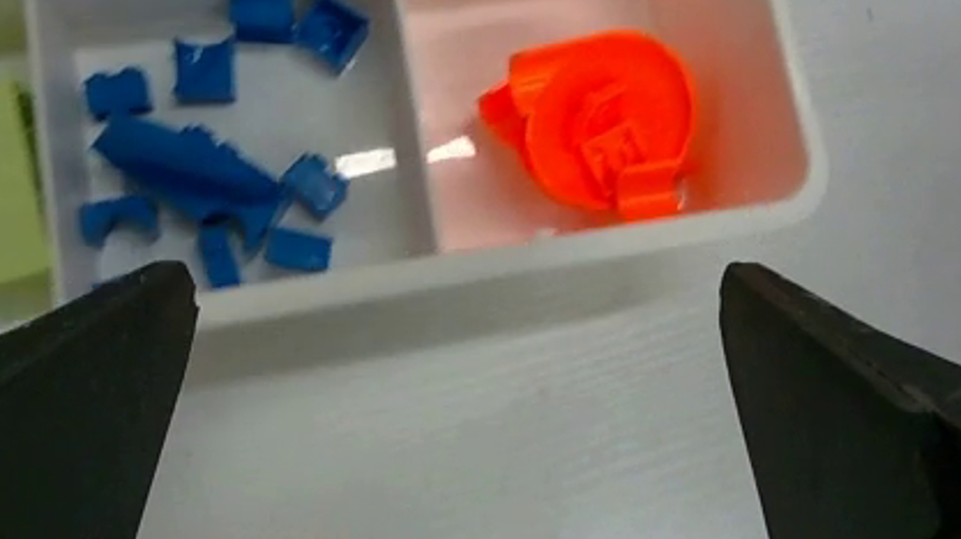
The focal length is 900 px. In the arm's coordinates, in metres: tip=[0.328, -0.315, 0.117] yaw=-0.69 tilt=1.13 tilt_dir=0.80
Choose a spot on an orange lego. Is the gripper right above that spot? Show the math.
Orange lego: pixel (595, 118)
Spot straight below the gripper: (419, 332)
Gap right in the image ≈ 0.043 m
Gap up in the image ≈ 0.052 m
Image right, in the arm's axes = (cos(yaw), sin(yaw)) = (cos(-0.69), sin(-0.69)) = (0.771, -0.637)
Image up, in the arm's axes = (-sin(yaw), cos(yaw)) = (0.637, 0.771)
Move = gap right * image right + gap up * image up = 0.043 * (0.771, -0.637) + 0.052 * (0.637, 0.771) = (0.066, 0.013) m
New position = tip + move = (0.328, -0.315) + (0.066, 0.013) = (0.394, -0.302) m
Distance to move = sqrt(0.066^2 + 0.013^2) = 0.067 m
Lined up (within 0.02 m)? 0.067 >= 0.02, so no
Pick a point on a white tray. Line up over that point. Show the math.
White tray: pixel (775, 72)
Spot straight below the gripper: (419, 332)
Gap right in the image ≈ 0.081 m
Gap up in the image ≈ 0.058 m
Image right, in the arm's axes = (cos(yaw), sin(yaw)) = (cos(-0.69), sin(-0.69)) = (0.771, -0.637)
Image up, in the arm's axes = (-sin(yaw), cos(yaw)) = (0.637, 0.771)
Move = gap right * image right + gap up * image up = 0.081 * (0.771, -0.637) + 0.058 * (0.637, 0.771) = (0.099, -0.007) m
New position = tip + move = (0.328, -0.315) + (0.099, -0.007) = (0.427, -0.322) m
Distance to move = sqrt(0.099^2 + (-0.007)^2) = 0.099 m
Already lined up (within 0.02 m)? 0.099 >= 0.02, so no
